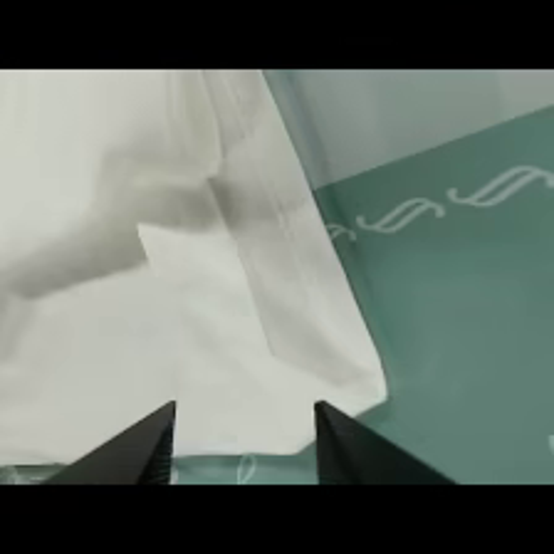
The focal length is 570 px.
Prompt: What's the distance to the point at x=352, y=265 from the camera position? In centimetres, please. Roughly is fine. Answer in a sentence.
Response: The camera is separated from the point at x=352, y=265 by 23 cm.

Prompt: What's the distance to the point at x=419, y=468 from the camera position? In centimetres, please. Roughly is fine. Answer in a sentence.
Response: The camera is separated from the point at x=419, y=468 by 14 cm.

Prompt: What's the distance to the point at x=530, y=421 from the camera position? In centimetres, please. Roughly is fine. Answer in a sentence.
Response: The camera is separated from the point at x=530, y=421 by 21 cm.

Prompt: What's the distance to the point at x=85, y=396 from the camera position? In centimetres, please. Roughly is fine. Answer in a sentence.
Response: The camera is separated from the point at x=85, y=396 by 36 cm.

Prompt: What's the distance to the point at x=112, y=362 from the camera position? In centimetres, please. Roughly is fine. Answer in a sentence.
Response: The camera is separated from the point at x=112, y=362 by 34 cm.

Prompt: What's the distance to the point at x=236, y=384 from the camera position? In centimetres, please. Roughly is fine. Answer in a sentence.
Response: The camera is separated from the point at x=236, y=384 by 29 cm.

